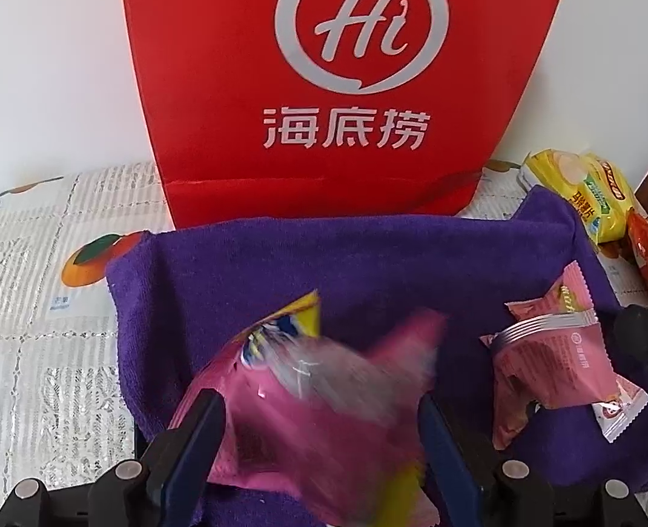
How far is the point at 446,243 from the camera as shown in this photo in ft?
0.808

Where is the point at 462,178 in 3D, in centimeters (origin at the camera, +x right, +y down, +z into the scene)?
(9.9, -6.3, 25.0)

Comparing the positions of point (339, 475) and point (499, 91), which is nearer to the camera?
point (339, 475)

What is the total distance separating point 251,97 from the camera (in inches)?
7.01

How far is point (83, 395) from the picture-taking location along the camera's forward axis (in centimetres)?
17.5

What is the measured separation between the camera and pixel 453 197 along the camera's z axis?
265mm

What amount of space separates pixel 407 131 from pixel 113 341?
0.720ft

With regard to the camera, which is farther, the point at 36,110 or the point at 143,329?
the point at 36,110

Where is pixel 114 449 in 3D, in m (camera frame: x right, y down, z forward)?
(-0.114, 0.098, 0.159)

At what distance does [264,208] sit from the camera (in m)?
0.242

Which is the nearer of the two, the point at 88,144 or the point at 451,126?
the point at 451,126

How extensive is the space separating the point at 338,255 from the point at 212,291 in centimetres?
8.0

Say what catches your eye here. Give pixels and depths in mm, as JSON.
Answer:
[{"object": "purple towel", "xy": [389, 255], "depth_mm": 243}]

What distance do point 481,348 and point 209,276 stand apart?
17.7 centimetres

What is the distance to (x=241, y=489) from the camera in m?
0.155

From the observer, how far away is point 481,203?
0.326 meters

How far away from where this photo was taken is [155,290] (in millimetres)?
188

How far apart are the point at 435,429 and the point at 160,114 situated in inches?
7.63
